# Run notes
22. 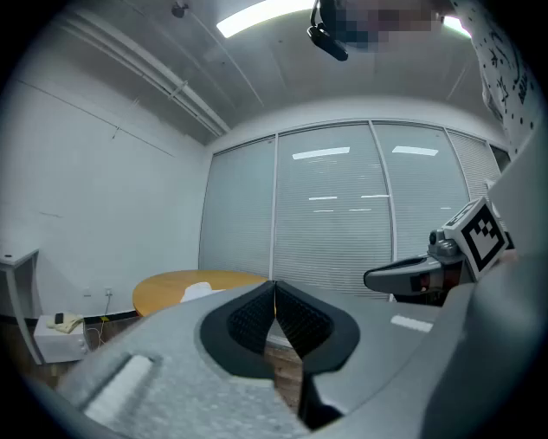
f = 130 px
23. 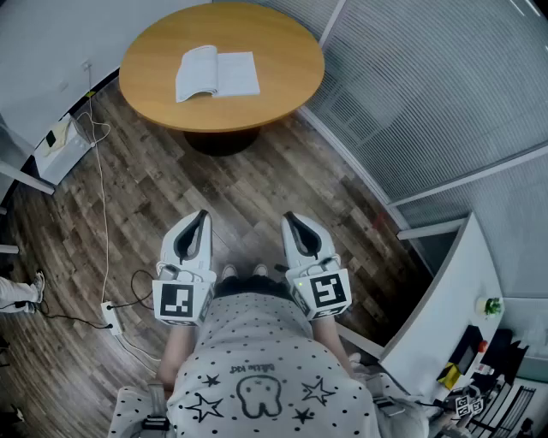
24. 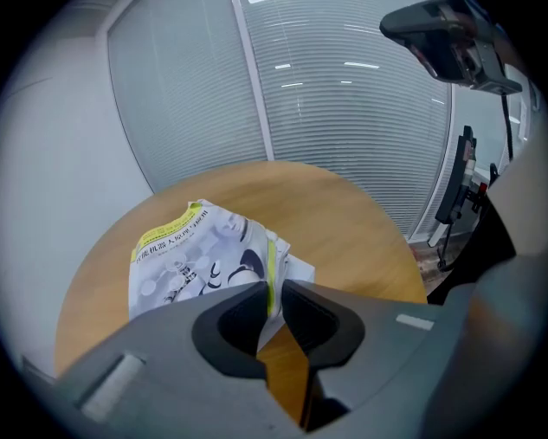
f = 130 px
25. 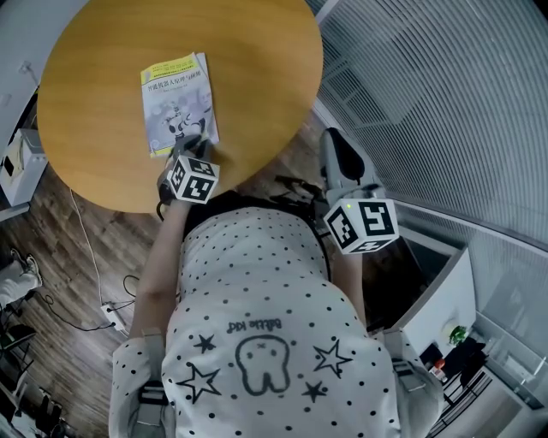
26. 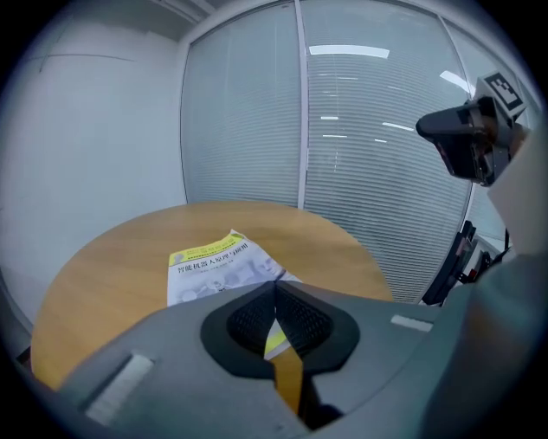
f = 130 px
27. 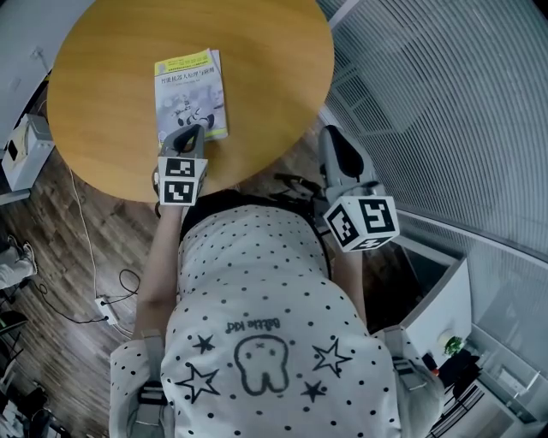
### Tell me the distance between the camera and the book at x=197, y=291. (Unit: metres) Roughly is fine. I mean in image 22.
0.6

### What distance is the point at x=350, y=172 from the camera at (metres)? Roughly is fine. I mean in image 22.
1.1

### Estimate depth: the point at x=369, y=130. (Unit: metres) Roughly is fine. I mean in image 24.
0.5

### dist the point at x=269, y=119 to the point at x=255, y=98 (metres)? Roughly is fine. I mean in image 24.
0.1

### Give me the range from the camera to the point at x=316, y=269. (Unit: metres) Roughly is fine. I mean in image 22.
1.1

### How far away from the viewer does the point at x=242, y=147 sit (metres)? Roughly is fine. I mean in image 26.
0.8

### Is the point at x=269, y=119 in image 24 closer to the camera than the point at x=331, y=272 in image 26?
No.

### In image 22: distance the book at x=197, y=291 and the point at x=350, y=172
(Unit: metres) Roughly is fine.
1.6

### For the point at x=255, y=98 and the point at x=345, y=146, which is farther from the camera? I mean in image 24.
point at x=345, y=146

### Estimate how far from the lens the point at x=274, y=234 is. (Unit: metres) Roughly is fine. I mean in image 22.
1.3

